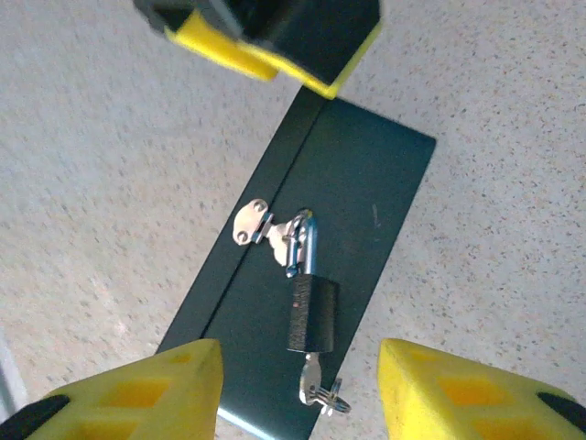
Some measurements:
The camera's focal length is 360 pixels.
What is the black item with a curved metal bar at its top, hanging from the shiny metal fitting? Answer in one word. Padlock
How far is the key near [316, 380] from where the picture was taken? Depth: 0.140 meters.
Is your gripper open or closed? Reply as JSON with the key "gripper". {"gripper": "open"}
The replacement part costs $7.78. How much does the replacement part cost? It costs $7.78.
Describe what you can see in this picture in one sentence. A dark box with a metal hasp and a padlock lies on a pale speckled surface, with yellow gripper fingers at the edges of the view.
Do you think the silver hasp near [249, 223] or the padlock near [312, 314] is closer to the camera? The nearer one is the padlock.
